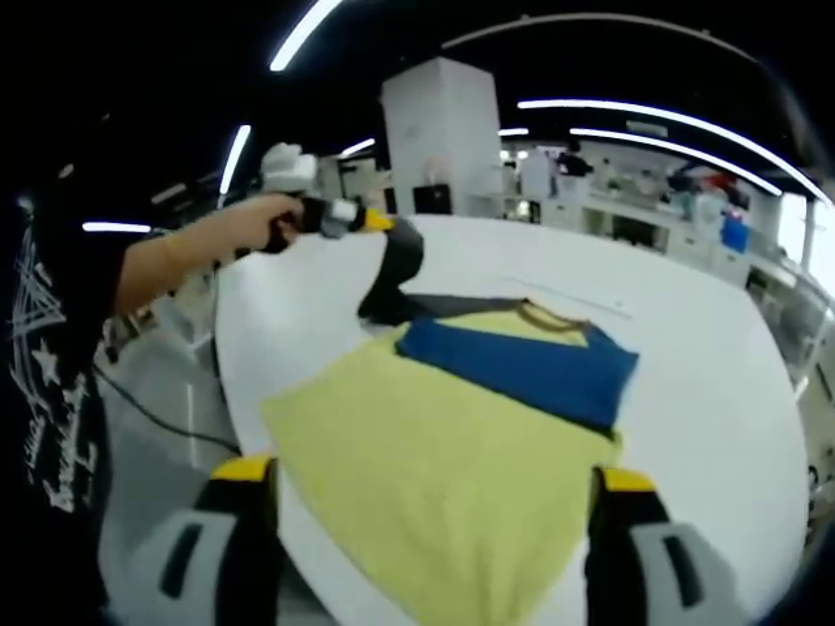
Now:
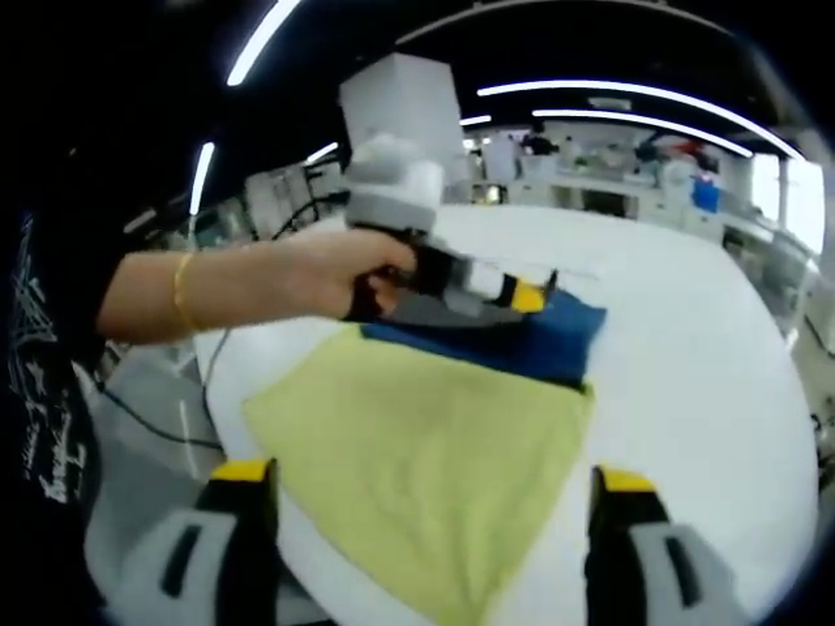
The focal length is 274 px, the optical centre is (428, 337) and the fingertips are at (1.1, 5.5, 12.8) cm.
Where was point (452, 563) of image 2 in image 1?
[475, 592]
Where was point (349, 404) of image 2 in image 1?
[376, 423]
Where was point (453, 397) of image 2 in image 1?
[484, 428]
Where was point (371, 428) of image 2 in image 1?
[398, 450]
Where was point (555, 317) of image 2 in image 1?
[588, 356]
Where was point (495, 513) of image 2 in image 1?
[520, 551]
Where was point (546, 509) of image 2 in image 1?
[568, 549]
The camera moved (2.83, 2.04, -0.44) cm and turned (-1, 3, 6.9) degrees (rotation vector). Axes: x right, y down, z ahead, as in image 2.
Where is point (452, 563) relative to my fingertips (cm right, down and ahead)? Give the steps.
In image 1: (475, 592)
Lens distortion: too large to triangulate
Depth by eye ≈ 13.7 cm
Right of the camera ≈ 1.6 cm
Down from the camera ≈ 15.2 cm
Offset = (right, down, depth) − fingertips = (1.6, 15.2, 13.7) − (1.1, 5.5, 12.8) = (0.5, 9.7, 0.9) cm
Between the fingers? no
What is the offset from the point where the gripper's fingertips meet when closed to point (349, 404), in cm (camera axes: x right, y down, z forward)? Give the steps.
In image 1: (376, 423)
Lens distortion: too large to triangulate
Depth by eye ≈ 28.2 cm
Right of the camera ≈ -8.7 cm
Down from the camera ≈ 7.3 cm
Offset = (right, down, depth) − fingertips = (-8.7, 7.3, 28.2) − (1.1, 5.5, 12.8) = (-9.8, 1.8, 15.4) cm
Between the fingers? no
